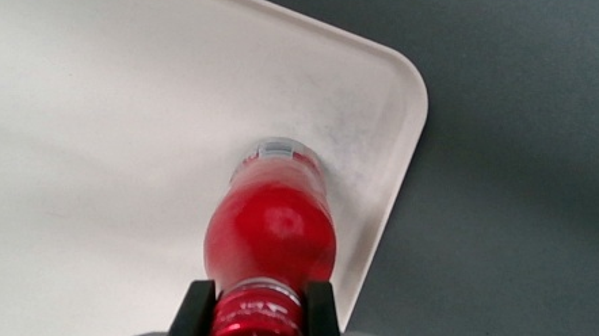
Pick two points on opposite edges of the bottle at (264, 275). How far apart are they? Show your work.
True size ≈ 3.8 cm
Edges: (209, 275), (329, 275)
Apparent size = 329 - 209 = 120 px
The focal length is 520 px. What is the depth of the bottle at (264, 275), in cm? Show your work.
Distance = focal length * true size / apparent size = 520 * 3.8 / 120 = 16.5 cm
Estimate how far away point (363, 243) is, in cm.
31.3
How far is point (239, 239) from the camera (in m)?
0.16
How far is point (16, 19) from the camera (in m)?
0.31
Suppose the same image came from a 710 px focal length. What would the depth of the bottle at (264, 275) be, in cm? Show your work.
Distance = focal length * true size / apparent size = 710 * 3.8 / 120 = 22.5 cm
